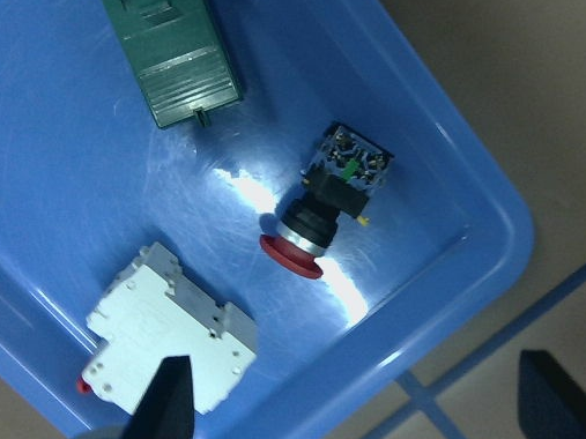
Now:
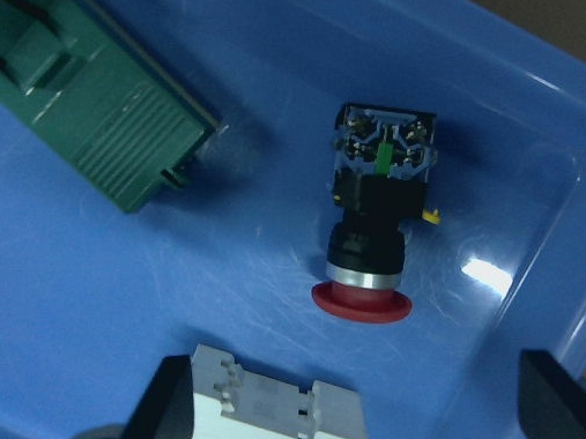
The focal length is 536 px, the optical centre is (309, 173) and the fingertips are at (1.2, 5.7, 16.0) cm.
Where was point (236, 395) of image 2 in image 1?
[176, 286]
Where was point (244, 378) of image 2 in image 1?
[181, 278]
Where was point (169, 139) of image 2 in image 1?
[211, 90]
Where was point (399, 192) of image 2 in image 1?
[349, 196]
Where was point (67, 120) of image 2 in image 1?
[148, 46]
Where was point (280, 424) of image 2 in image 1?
[200, 317]
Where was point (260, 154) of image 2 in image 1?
[262, 127]
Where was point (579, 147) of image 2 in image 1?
[473, 217]
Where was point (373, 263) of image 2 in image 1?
[312, 234]
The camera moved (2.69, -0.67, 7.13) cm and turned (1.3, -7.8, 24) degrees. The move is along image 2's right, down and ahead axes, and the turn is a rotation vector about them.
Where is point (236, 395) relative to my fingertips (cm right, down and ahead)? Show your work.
In image 1: (176, 286)
Lens distortion: small
Without the rotation = (176, 286) rotated by (-1.3, 7.8, -24) degrees = (307, 325)
Shift in x = 307 - 236 = 71 px
Pixels from centre = 307 - 309 = -2 px
Depth = (focal length * move right - pixels from centre * move ahead) / shift = (536 * 2.69 - (-2) * 7.13) / 71 = (1441.84 - (-14.26)) / 71 = 1456.1 / 71 = 20.5 cm
Right of the camera = (x - centre x) * depth / focal length = (236 - 309) * 20.5 / 536 = -2.8 cm
Down from the camera = (y - centre y) * depth / focal length = (395 - 173) * 20.5 / 536 = 8.5 cm
Offset = (right, down, depth) - fingertips = (-2.8, 8.5, 20.5) - (1.2, 5.7, 16.0) = (-4.0, 2.8, 4.5) cm
Between the fingers? no
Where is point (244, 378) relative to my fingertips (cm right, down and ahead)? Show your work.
In image 1: (181, 278)
Lens distortion: small
Without the rotation = (181, 278) rotated by (-1.3, 7.8, -24) degrees = (309, 316)
Shift in x = 309 - 244 = 65 px
Pixels from centre = 309 - 309 = 0 px
Depth = (focal length * move right - pixels from centre * move ahead) / shift = (536 * 2.69 - 0 * 7.13) / 65 = (1441.84 - 0) / 65 = 1441.84 / 65 = 22.2 cm
Right of the camera = (x - centre x) * depth / focal length = (244 - 309) * 22.2 / 536 = -2.7 cm
Down from the camera = (y - centre y) * depth / focal length = (378 - 173) * 22.2 / 536 = 8.5 cm
Offset = (right, down, depth) - fingertips = (-2.7, 8.5, 22.2) - (1.2, 5.7, 16.0) = (-3.9, 2.8, 6.2) cm
Between the fingers? no
